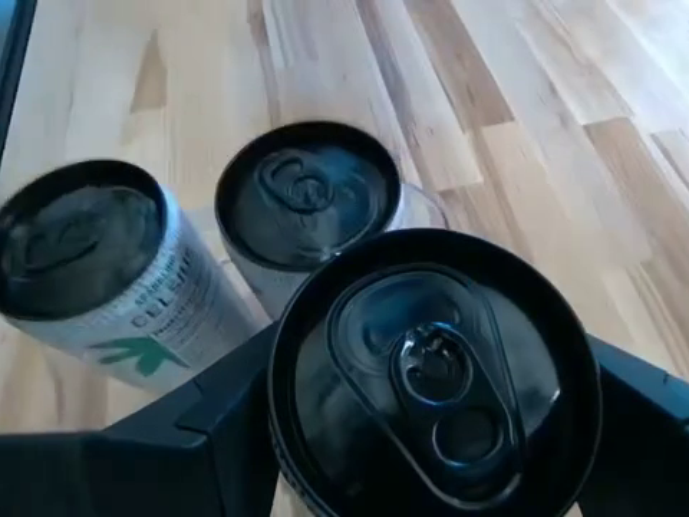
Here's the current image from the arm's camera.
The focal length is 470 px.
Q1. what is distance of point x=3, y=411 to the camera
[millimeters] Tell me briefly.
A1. In this image, the depth of point x=3, y=411 is roughly 283 millimeters.

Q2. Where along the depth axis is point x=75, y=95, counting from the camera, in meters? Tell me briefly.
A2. Point x=75, y=95 is at a depth of 0.420 meters.

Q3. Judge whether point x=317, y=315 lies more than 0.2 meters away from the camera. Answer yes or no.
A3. No.

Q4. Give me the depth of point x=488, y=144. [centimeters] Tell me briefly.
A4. Looking through the camera, point x=488, y=144 is about 34.5 centimeters away.

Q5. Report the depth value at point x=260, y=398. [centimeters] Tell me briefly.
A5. The distance between the lens and point x=260, y=398 is 8.0 centimeters.

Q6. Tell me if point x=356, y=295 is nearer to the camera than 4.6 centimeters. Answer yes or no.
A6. No.

